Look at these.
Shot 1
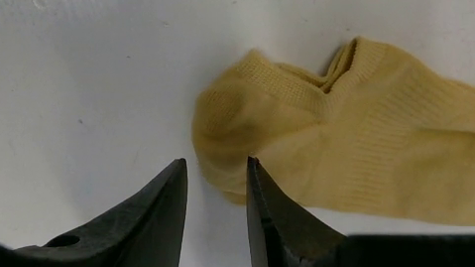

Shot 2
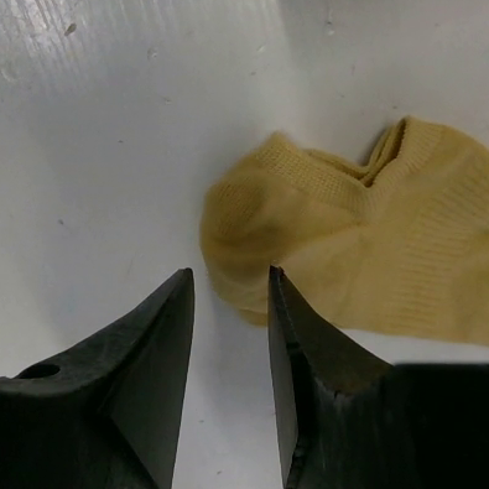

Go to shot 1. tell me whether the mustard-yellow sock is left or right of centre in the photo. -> right
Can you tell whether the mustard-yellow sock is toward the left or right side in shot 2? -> right
